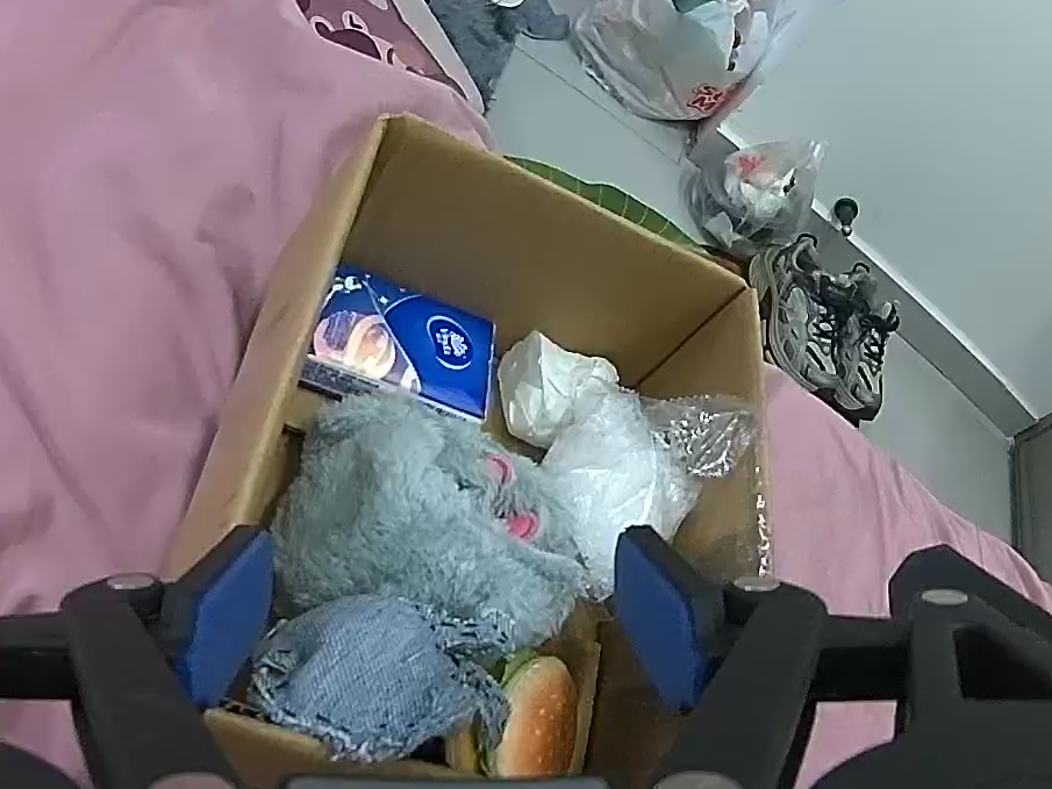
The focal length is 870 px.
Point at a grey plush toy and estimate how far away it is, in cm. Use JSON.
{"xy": [406, 503], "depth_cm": 22.7}
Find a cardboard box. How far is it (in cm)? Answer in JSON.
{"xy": [426, 209], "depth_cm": 30.4}
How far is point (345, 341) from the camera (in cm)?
30.3
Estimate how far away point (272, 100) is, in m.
0.37
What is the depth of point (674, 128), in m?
1.37
